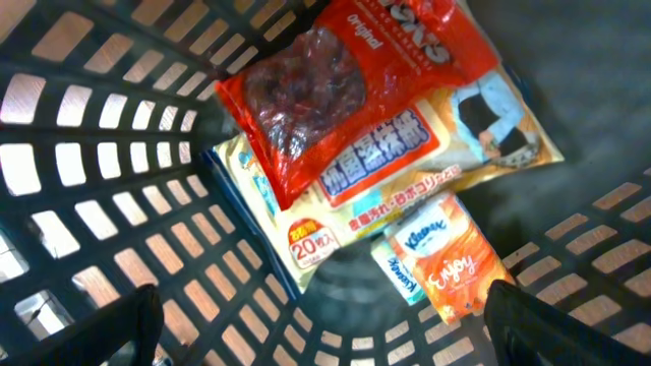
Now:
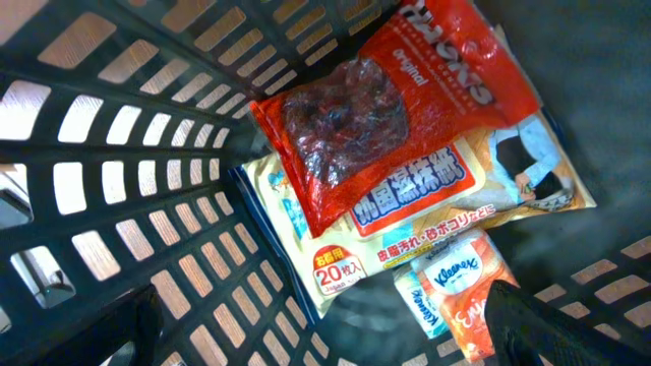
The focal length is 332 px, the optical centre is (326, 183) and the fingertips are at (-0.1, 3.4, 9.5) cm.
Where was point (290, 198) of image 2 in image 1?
[260, 175]
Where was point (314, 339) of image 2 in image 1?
[297, 313]
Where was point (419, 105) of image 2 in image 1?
[375, 68]
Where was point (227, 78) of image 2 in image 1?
[180, 56]
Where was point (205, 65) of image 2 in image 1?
[153, 41]
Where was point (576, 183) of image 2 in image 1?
[541, 137]
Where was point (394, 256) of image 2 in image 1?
[365, 224]
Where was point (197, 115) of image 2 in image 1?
[157, 96]
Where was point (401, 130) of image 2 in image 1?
[358, 96]
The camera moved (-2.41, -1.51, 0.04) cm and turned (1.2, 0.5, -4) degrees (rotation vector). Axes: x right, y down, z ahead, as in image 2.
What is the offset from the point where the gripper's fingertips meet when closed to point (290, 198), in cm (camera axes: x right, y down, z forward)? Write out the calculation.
Same point in image 1: (260, 175)
Lens distortion: small
With the camera's turn undone = (260, 175) rotated by (-1.2, -0.5, 4) degrees = (257, 177)
Parallax in x = 257 - 290 = -33 px
Pixels from centre = 257 - 326 = -69 px
Depth = (focal length · move right - pixels from centre · move ahead) / parallax = (332 · (-2.41) - (-69) · 0.04) / (-33) = (-800.12 - (-2.76)) / (-33) = -797.36 / (-33) = 24.2 cm
Right of the camera = (x - centre x) · depth / focal length = (290 - 326) · 24.2 / 332 = -2.6 cm
Down from the camera = (y - centre y) · depth / focal length = (198 - 183) · 24.2 / 332 = 1.1 cm
Offset = (right, down, depth) - fingertips = (-2.6, 1.1, 24.2) - (-0.1, 3.4, 9.5) = (-2.5, -2.3, 14.7) cm
Would the fingertips close on that exact spot? no
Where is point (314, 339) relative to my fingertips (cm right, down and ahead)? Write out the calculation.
Same point in image 1: (297, 313)
Lens distortion: small
With the camera's turn undone = (297, 313) rotated by (-1.2, -0.5, 4) degrees = (284, 319)
Parallax in x = 284 - 314 = -30 px
Pixels from centre = 284 - 326 = -42 px
Depth = (focal length · move right - pixels from centre · move ahead) / parallax = (332 · (-2.41) - (-42) · 0.04) / (-30) = (-800.12 - (-1.68)) / (-30) = -798.44 / (-30) = 26.6 cm
Right of the camera = (x - centre x) · depth / focal length = (314 - 326) · 26.6 / 332 = -1.0 cm
Down from the camera = (y - centre y) · depth / focal length = (339 - 183) · 26.6 / 332 = 12.5 cm
Offset = (right, down, depth) - fingertips = (-1.0, 12.5, 26.6) - (-0.1, 3.4, 9.5) = (-0.9, 9.1, 17.1) cm
Would the fingertips close on that exact spot? no
